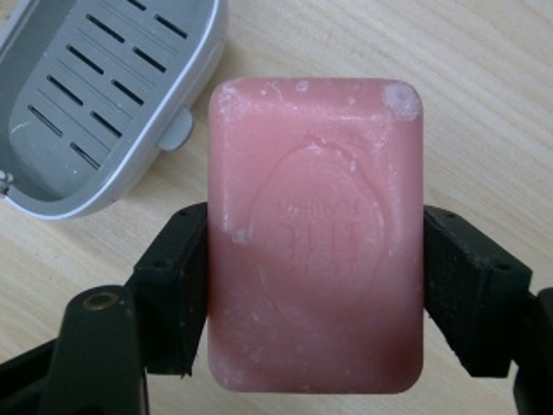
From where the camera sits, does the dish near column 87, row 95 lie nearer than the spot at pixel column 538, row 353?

No.

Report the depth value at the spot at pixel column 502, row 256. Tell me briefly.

Somewhere near 7.2 centimeters.

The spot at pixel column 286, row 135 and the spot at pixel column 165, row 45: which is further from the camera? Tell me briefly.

The spot at pixel column 165, row 45 is further.

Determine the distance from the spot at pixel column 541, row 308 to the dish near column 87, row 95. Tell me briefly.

That's roughly 17.8 centimeters.

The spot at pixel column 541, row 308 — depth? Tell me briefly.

The depth is 6.5 centimeters.

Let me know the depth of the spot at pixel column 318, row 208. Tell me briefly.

I'd say 8.3 centimeters.

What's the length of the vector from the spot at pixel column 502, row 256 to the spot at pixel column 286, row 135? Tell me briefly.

Straight line: 5.0 centimeters.

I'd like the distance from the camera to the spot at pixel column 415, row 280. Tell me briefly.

Depth: 8.6 centimeters.

